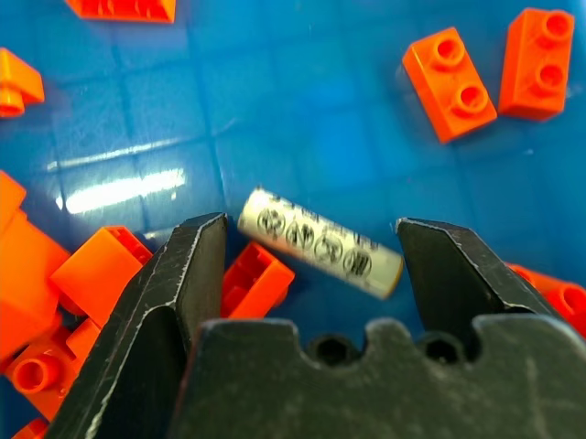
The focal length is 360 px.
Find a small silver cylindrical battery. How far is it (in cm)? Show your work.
Position in the image: (271, 219)
Edges: (244, 207), (397, 279)
Span in the image = sqrt((397 - 244)**2 + (279 - 207)**2) = 169 px
Real span ~ 4.7 cm
Depth = focal length * real span / span in the image = 360 * 4.7 / 169 = 10.0 cm
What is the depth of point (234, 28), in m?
0.12
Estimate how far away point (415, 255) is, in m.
0.10
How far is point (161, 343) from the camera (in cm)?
6.4
